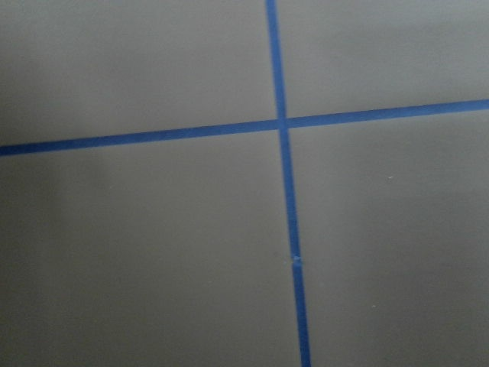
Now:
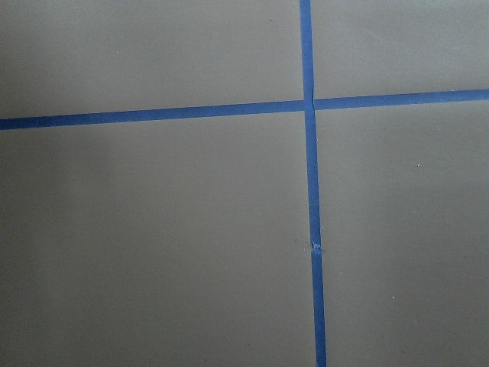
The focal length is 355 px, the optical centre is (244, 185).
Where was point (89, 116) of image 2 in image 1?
[79, 142]
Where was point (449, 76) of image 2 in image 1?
[415, 91]
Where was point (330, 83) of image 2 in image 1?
[302, 103]
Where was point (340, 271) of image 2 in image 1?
[320, 281]
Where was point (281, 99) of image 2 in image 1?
[256, 119]
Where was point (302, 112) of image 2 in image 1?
[277, 131]
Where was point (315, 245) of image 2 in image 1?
[295, 258]
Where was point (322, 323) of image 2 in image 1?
[304, 332]
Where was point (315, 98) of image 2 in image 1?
[288, 117]
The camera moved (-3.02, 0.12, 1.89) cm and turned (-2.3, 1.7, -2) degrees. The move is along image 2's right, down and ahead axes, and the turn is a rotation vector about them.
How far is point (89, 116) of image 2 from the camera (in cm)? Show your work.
Match in image 1: (79, 142)
Lens distortion: small
Corrected for the turn = (79, 142) rotated by (2.3, -1.7, 2) degrees = (67, 121)
Disparity in x = 67 - 89 = -22 px
Pixels from centre = 67 - 244 = -177 px
Depth = (focal length × move right - pixels from centre × move ahead) / disparity = (355 × (-3.02) - (-177) × 1.89) / (-22) = (-1072.1 - (-334.53)) / (-22) = -737.57 / (-22) = 33.5 cm
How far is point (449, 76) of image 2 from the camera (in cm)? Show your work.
Match in image 1: (415, 91)
Lens distortion: small
Corrected for the turn = (415, 91) rotated by (2.3, -1.7, 2) degrees = (407, 83)
Disparity in x = 407 - 449 = -42 px
Pixels from centre = 407 - 244 = 163 px
Depth = (focal length × move right - pixels from centre × move ahead) / disparity = (355 × (-3.02) - 163 × 1.89) / (-42) = (-1072.1 - 308.07) / (-42) = -1380.17 / (-42) = 32.9 cm
